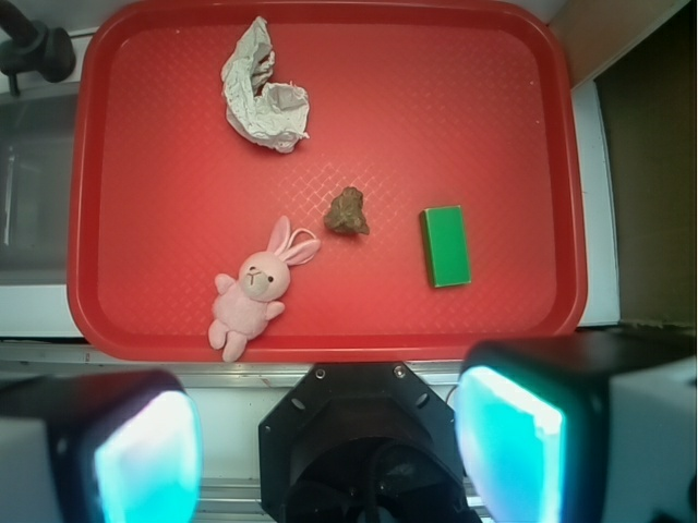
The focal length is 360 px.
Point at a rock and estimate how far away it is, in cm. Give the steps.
Location: (347, 211)
Opposite edges: (327, 211), (362, 211)
Apparent span = 362 - 327 = 35 px
Real span ≈ 2.5 cm
Distance from the camera = focal length * real span / apparent span = 360 * 2.5 / 35 = 25.7 cm
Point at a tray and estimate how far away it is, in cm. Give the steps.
Location: (327, 338)
Opposite edges: (72, 180), (579, 180)
Apparent span = 579 - 72 = 507 px
Real span ≈ 40.4 cm
Distance from the camera = focal length * real span / apparent span = 360 * 40.4 / 507 = 28.7 cm
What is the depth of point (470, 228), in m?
0.29
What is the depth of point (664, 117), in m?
0.25
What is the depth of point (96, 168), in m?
0.28
